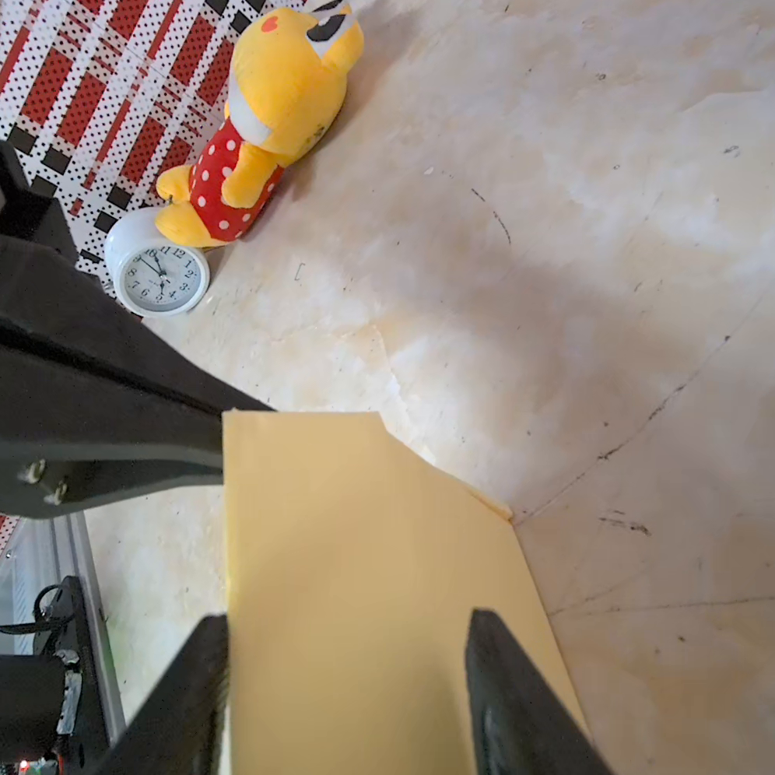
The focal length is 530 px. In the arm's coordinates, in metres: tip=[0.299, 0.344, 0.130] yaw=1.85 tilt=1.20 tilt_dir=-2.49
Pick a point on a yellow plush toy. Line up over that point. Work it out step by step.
Yellow plush toy: pixel (294, 56)
Where the gripper would land: (337, 650)
Gap right in the picture ~ -0.082 m
Gap up in the picture ~ 0.345 m
Picture right, in the arm's axes = (cos(yaw), sin(yaw)) = (cos(1.85), sin(1.85)) = (-0.276, 0.961)
Picture up, in the arm's axes = (-sin(yaw), cos(yaw)) = (-0.961, -0.276)
Move = gap right * picture right + gap up * picture up = -0.082 * (-0.276, 0.961) + 0.345 * (-0.961, -0.276) = (-0.309, -0.174) m
Target = tip + move = (0.299, 0.344) + (-0.309, -0.174) = (-0.010, 0.170) m
Length of the move = sqrt((-0.309)**2 + (-0.174)**2) = 0.355 m
Lined up already (within 0.02 m)? 0.355 >= 0.02, so no
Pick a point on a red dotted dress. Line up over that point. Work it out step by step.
Red dotted dress: pixel (226, 221)
Where the gripper would land: (337, 650)
Gap right in the picture ~ -0.193 m
Gap up in the picture ~ 0.300 m
Picture right, in the arm's axes = (cos(yaw), sin(yaw)) = (cos(1.85), sin(1.85)) = (-0.276, 0.961)
Picture up, in the arm's axes = (-sin(yaw), cos(yaw)) = (-0.961, -0.276)
Move = gap right * picture right + gap up * picture up = -0.193 * (-0.276, 0.961) + 0.300 * (-0.961, -0.276) = (-0.235, -0.268) m
Target = tip + move = (0.299, 0.344) + (-0.235, -0.268) = (0.064, 0.076) m
Length of the move = sqrt((-0.235)**2 + (-0.268)**2) = 0.356 m
Lined up already (within 0.02 m)? 0.356 >= 0.02, so no
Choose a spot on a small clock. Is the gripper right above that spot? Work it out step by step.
Small clock: pixel (159, 273)
Where the gripper would land: (337, 650)
Gap right in the picture ~ -0.282 m
Gap up in the picture ~ 0.298 m
Picture right, in the arm's axes = (cos(yaw), sin(yaw)) = (cos(1.85), sin(1.85)) = (-0.276, 0.961)
Picture up, in the arm's axes = (-sin(yaw), cos(yaw)) = (-0.961, -0.276)
Move = gap right * picture right + gap up * picture up = -0.282 * (-0.276, 0.961) + 0.298 * (-0.961, -0.276) = (-0.209, -0.353) m
Target = tip + move = (0.299, 0.344) + (-0.209, -0.353) = (0.090, -0.009) m
Length of the move = sqrt((-0.209)**2 + (-0.353)**2) = 0.410 m
Lined up (within 0.02 m)? 0.410 >= 0.02, so no
